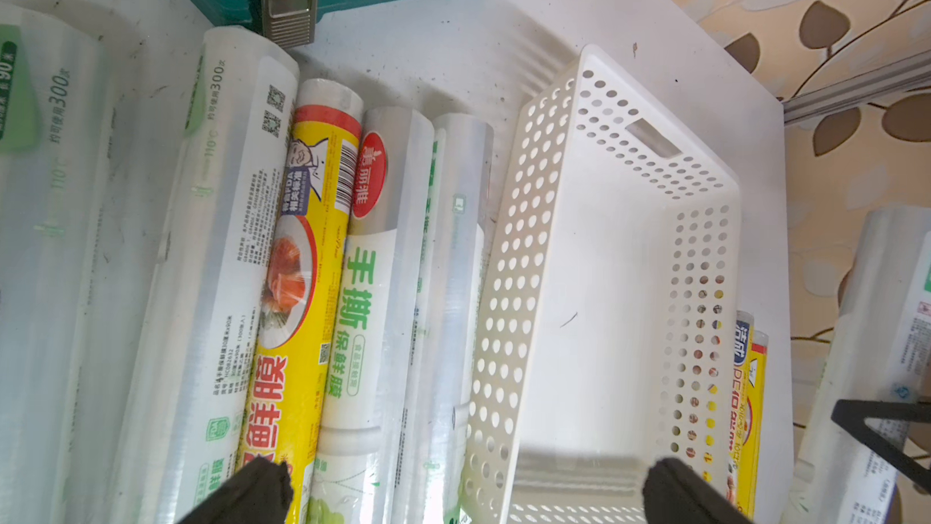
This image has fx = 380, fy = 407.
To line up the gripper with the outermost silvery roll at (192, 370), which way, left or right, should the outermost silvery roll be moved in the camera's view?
right
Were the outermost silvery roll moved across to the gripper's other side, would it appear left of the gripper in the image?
no
